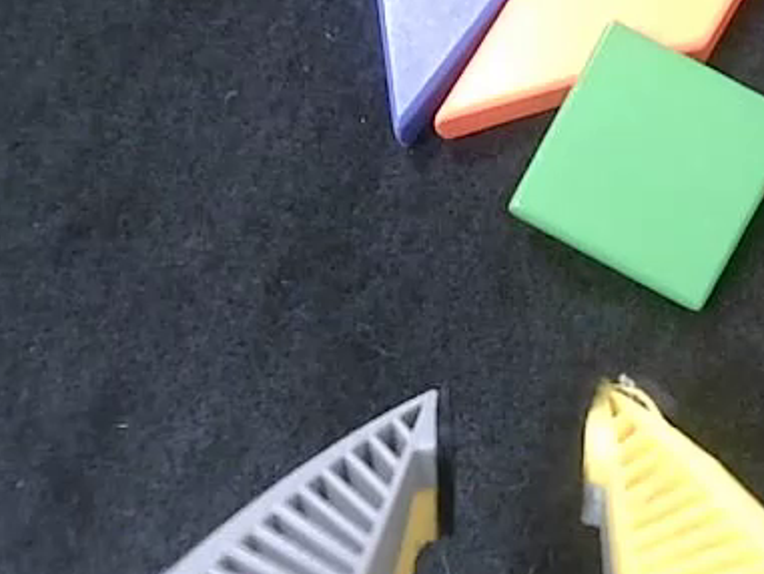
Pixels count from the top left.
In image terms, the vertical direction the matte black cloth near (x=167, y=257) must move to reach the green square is up.
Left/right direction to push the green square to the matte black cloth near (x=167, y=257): left.
